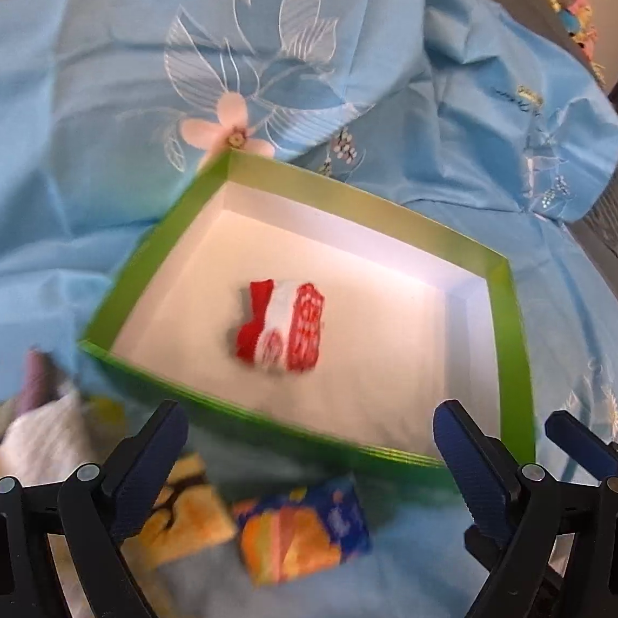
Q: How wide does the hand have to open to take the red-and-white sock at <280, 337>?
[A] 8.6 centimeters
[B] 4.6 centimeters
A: B
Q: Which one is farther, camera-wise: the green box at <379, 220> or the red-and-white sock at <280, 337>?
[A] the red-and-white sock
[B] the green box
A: B
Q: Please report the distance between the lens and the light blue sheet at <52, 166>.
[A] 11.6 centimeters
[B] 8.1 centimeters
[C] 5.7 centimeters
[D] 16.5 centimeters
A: D
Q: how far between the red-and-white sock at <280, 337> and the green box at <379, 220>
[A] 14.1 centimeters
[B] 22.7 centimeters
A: A
